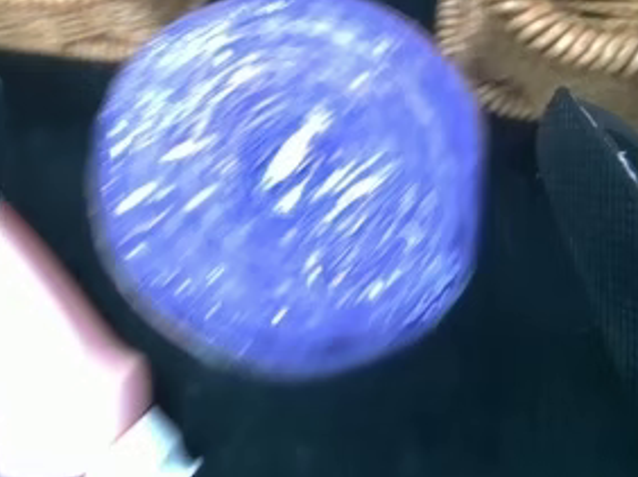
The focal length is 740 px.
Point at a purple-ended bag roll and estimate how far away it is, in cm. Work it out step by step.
Pixel: (292, 152)
Edges: (94, 172), (481, 190)
Span in pixels = √((481 - 94)² + (190 - 172)²) = 387 px
Real span ≈ 6.2 cm
Distance from the camera = focal length · real span / span in pixels = 740 · 6.2 / 387 = 11.9 cm
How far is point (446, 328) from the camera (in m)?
0.213
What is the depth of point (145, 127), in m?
0.121
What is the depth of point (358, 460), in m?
0.212
